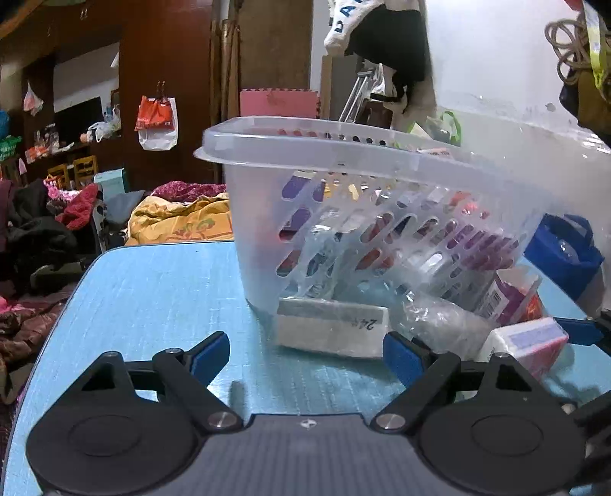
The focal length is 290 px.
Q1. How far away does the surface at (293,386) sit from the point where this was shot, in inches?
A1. About 6.5 inches.

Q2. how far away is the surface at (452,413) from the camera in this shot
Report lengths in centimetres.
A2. Roughly 5.5 centimetres from the viewpoint.

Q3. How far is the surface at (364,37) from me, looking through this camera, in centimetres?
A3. About 85.5 centimetres.

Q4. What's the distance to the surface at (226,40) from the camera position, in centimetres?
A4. 181.4 centimetres, roughly.

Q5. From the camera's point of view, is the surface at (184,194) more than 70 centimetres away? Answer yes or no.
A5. yes

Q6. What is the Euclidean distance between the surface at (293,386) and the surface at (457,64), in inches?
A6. Looks like 49.7 inches.

